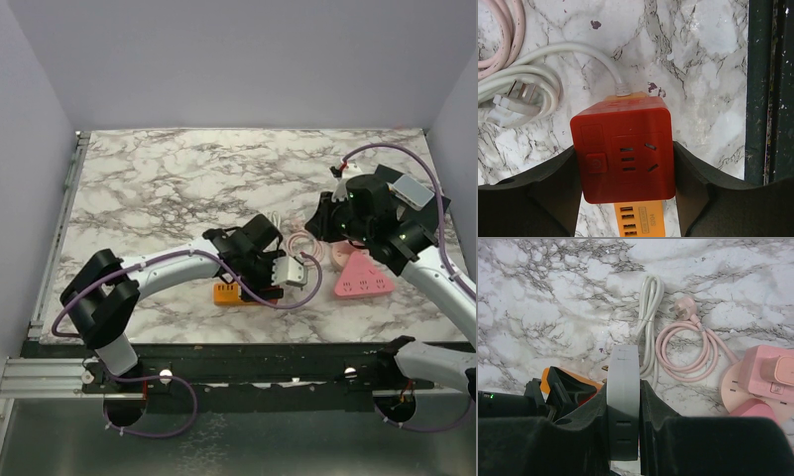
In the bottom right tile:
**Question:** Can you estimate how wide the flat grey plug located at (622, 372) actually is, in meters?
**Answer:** To fit around the flat grey plug located at (622, 372), the fingers should spread 0.016 m.

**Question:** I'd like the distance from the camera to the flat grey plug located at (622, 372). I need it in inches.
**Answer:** The flat grey plug located at (622, 372) appears at a camera distance of 3.9 in.

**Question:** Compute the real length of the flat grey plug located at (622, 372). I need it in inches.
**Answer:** The estimated length of the flat grey plug located at (622, 372) is 2.7 in.

